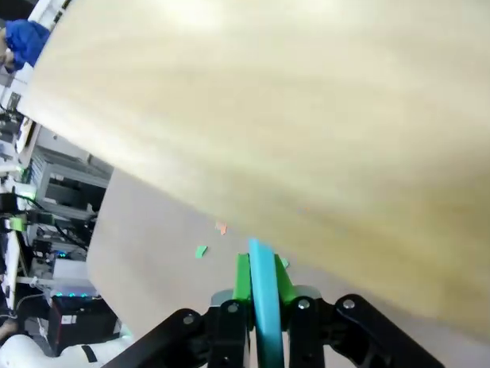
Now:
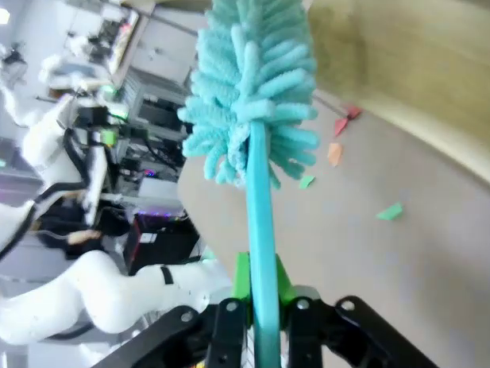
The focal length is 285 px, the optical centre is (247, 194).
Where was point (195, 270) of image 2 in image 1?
[116, 346]
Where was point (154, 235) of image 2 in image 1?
[74, 317]
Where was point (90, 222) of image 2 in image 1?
[11, 307]
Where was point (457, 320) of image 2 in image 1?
hidden
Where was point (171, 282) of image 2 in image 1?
[95, 360]
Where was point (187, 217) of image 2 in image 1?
[101, 296]
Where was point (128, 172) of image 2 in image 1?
[40, 254]
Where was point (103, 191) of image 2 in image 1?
[19, 275]
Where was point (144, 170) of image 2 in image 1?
[56, 251]
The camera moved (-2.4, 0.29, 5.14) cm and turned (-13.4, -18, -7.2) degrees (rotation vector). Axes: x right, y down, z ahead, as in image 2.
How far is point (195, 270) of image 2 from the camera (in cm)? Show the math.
In image 1: (116, 346)
Lens distortion: too large to triangulate
Estimated depth ~ 72.2 cm
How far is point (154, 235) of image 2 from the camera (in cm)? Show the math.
In image 1: (74, 317)
Lens distortion: too large to triangulate
Estimated depth ~ 199.6 cm
